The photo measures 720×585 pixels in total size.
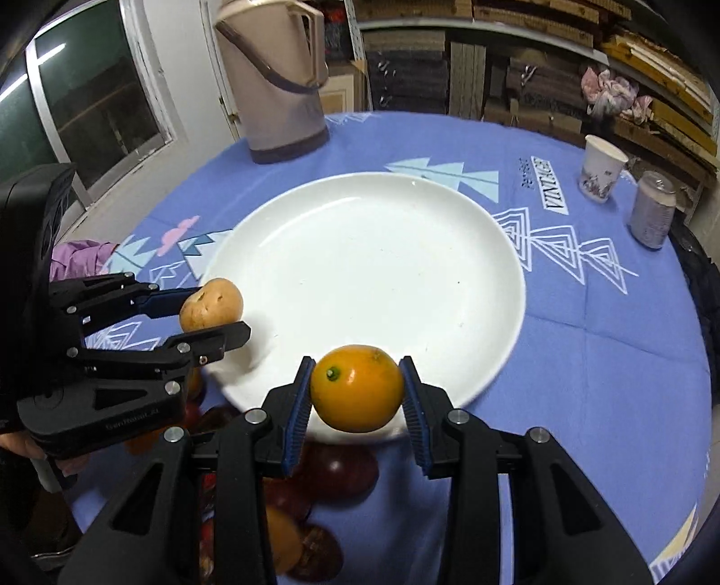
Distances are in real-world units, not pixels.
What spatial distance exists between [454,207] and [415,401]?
0.206 m

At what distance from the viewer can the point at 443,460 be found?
6.1cm

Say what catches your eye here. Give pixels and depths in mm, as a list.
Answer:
- orange (356, 388): 96 mm

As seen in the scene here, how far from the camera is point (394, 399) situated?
0.330 ft

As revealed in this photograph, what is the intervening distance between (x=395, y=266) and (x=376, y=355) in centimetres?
13.7

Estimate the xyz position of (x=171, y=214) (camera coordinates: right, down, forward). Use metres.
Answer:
(-0.321, -0.142, 0.387)

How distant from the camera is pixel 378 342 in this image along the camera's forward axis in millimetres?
191

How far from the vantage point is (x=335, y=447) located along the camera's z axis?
4.96 inches

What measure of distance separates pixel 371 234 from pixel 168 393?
217 mm

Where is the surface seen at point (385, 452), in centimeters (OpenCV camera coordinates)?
(1.8, 9.5, 14.9)

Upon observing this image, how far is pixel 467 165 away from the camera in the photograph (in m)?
0.344

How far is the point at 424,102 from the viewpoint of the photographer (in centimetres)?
106.7

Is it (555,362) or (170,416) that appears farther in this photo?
(555,362)

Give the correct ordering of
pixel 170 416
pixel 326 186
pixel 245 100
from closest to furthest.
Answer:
pixel 170 416 → pixel 326 186 → pixel 245 100

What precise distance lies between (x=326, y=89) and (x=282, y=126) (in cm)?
100.3

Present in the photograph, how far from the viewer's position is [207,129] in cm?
112.0

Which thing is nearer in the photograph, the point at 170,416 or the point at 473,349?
the point at 170,416

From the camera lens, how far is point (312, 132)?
423mm
